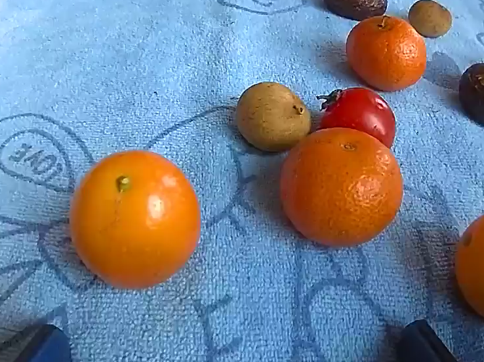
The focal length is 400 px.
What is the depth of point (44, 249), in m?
0.13
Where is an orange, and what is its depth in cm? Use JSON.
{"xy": [133, 207], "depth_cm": 9.4}
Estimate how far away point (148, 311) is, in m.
0.11
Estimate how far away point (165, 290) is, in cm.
11.8
